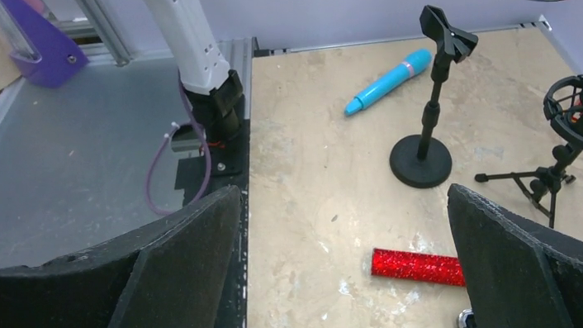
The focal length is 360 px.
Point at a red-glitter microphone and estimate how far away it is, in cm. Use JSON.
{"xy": [423, 268], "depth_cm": 49.8}
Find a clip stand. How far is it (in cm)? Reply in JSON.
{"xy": [420, 157], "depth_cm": 62.7}
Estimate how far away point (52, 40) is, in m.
0.751
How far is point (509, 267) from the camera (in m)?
0.096
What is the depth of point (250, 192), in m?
0.620
